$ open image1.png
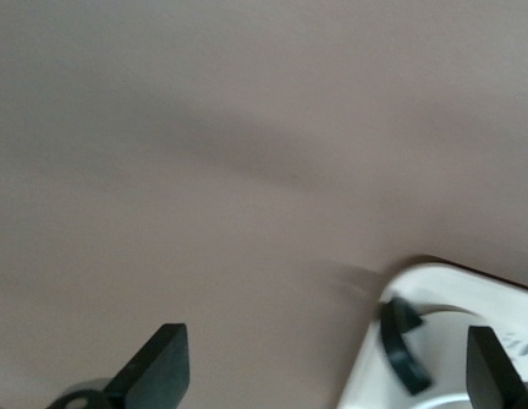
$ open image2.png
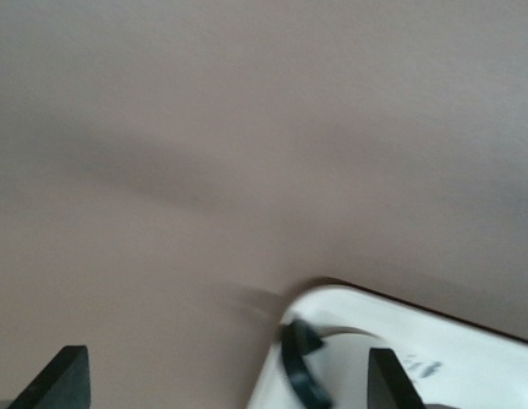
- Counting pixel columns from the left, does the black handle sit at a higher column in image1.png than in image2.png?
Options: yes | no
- yes
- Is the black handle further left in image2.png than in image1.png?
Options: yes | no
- yes
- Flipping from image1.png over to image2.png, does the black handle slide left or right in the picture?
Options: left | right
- left
